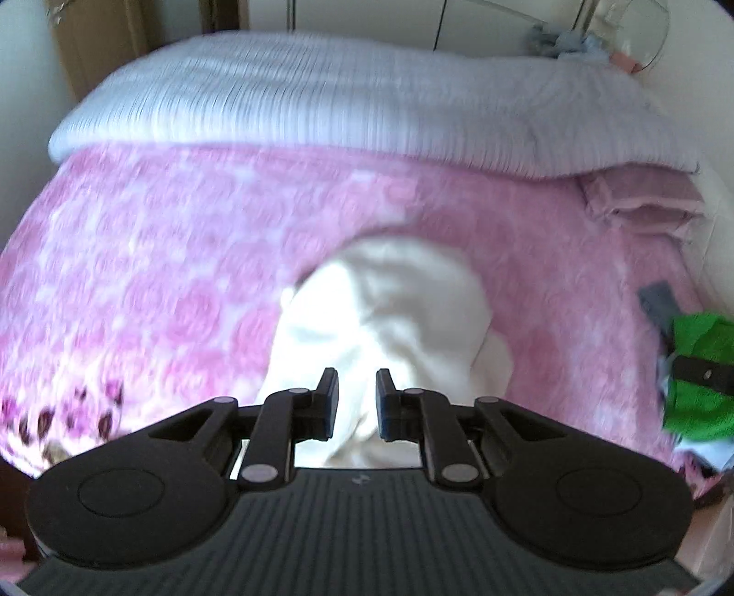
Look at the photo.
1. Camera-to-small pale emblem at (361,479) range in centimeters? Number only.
6.1
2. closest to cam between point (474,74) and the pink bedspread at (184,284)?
pink bedspread at (184,284)
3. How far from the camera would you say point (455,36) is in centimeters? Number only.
151.7
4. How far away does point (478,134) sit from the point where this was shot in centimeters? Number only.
72.1
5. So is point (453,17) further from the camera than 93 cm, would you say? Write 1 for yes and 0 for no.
1
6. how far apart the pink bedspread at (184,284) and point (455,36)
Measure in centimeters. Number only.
200.1
